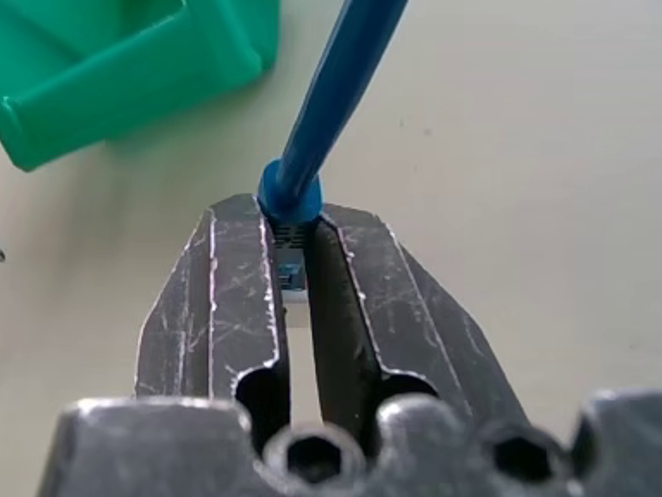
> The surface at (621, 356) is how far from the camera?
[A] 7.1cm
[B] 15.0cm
[B]
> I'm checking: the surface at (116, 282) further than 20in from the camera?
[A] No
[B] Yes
[A]
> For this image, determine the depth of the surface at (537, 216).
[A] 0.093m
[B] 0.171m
[B]
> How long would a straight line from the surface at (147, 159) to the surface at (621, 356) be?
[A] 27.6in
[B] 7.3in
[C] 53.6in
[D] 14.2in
[B]
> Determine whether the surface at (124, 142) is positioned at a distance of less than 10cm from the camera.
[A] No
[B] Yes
[A]
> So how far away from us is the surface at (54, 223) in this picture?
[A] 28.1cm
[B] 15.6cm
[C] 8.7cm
[A]
